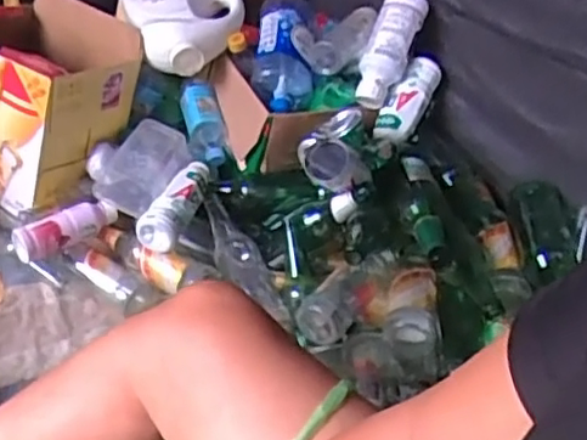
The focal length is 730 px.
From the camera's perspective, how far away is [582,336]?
0.969 ft

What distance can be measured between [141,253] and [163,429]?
1.745 feet

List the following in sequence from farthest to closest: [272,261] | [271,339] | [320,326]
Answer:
[272,261] → [320,326] → [271,339]

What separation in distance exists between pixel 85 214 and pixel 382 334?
48.3 centimetres

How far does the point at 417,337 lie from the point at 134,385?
1.709ft

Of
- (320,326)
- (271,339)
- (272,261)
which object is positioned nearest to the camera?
(271,339)

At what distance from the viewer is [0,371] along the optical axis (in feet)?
3.194

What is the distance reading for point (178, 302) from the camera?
23.58 inches

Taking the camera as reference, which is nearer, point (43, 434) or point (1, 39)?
point (43, 434)

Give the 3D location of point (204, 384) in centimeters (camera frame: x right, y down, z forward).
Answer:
(-6.8, 12.7, 55.2)

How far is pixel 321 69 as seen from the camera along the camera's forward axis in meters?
1.196

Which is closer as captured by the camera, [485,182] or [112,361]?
[112,361]

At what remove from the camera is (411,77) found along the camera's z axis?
1.222m

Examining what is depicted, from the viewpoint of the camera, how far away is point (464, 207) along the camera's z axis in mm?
1120

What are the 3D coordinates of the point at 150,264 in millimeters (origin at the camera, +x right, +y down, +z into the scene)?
(-216, 67, 1074)

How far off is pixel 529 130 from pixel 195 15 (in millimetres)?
555

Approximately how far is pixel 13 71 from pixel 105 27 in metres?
0.237

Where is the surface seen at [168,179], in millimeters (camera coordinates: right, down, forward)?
(-199, -65, 1140)

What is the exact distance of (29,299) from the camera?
1085mm

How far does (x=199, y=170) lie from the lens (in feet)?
3.788

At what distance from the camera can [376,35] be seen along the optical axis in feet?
3.905

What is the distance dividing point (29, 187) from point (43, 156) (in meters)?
0.058

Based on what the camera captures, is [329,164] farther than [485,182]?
No
